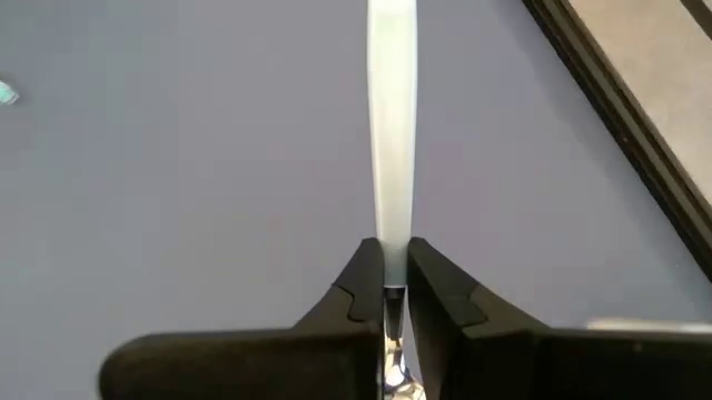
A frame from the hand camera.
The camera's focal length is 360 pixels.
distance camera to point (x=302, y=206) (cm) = 28
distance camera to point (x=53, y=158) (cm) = 28
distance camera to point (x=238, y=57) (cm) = 30
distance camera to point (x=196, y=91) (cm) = 29
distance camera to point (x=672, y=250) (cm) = 28
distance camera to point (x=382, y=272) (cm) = 8
